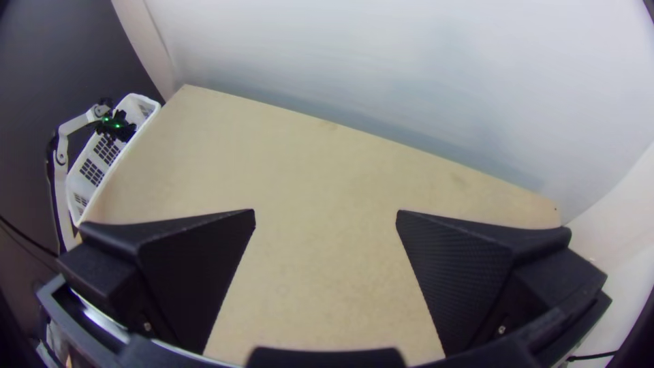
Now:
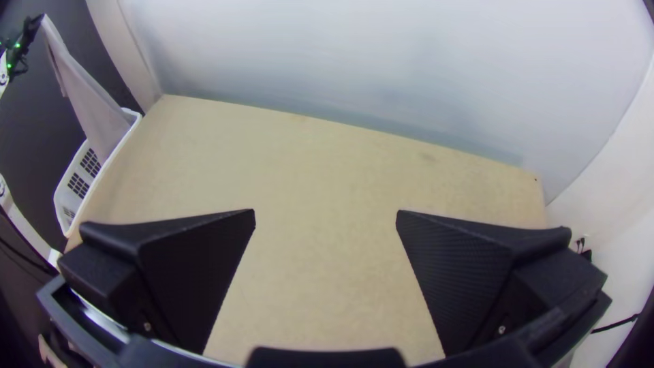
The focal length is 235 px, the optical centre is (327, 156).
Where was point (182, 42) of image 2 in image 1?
[205, 31]
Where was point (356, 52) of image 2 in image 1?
[393, 61]
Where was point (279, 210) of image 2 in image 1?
[304, 223]
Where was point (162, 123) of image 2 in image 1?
[181, 115]
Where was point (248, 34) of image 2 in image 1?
[278, 30]
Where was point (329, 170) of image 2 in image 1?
[357, 185]
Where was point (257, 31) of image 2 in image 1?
[288, 27]
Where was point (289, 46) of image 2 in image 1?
[322, 46]
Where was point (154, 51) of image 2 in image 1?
[175, 38]
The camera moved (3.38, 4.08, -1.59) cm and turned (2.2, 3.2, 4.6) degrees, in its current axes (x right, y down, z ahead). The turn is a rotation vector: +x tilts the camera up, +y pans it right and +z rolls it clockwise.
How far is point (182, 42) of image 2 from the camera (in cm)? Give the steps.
Match in image 1: (205, 31)
Lens distortion: too large to triangulate
Depth ≈ 65.3 cm
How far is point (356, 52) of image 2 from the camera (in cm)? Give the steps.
Match in image 1: (393, 61)
Lens distortion: too large to triangulate
Depth ≈ 50.4 cm
